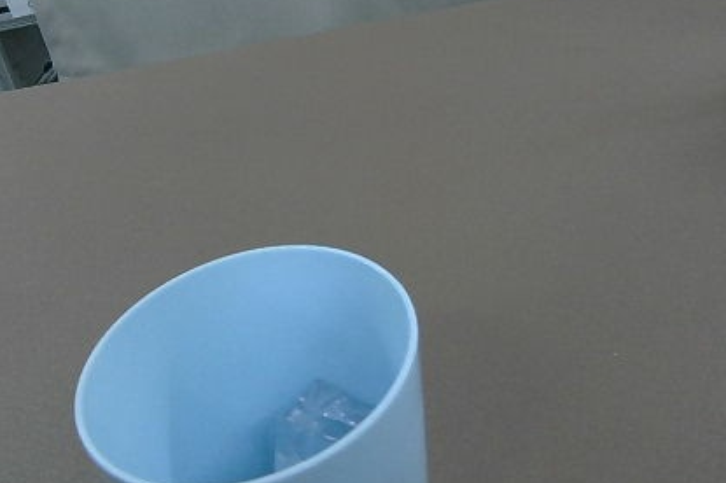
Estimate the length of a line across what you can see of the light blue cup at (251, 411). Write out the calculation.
Real size ≈ 7.4 cm
Opposite edges: (76, 411), (422, 411)
Size in pixels = 422 − 76 = 346 px
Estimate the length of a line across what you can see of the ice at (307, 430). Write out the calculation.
Real size ≈ 2.7 cm
Opposite edges: (273, 465), (346, 392)
Size in pixels = √((346 − 273)² + (465 − 392)²) = 103 px
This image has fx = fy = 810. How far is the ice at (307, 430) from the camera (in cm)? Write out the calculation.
Depth = focal length × real size / size in pixels = 810 × 2.7 / 103 = 21.2 cm
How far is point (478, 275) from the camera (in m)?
0.316
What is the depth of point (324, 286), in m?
0.209
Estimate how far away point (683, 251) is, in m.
0.302
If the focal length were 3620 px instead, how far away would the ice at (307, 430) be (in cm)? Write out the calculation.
Depth = focal length × real size / size in pixels = 3620 × 2.7 / 103 = 94.9 cm
